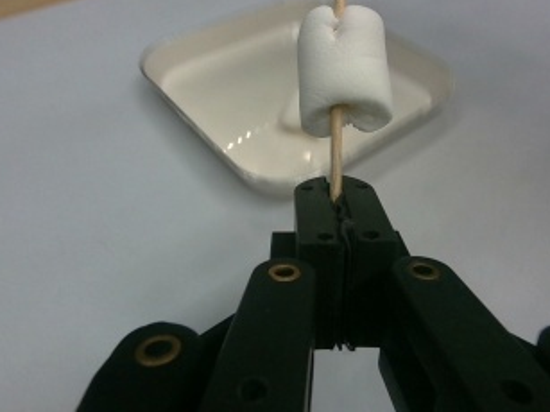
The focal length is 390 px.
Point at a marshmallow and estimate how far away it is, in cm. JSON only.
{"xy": [343, 43], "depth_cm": 10.6}
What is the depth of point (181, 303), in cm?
16.0
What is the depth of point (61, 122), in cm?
22.9
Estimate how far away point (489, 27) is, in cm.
30.9
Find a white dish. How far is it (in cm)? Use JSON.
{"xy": [221, 72], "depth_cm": 26.0}
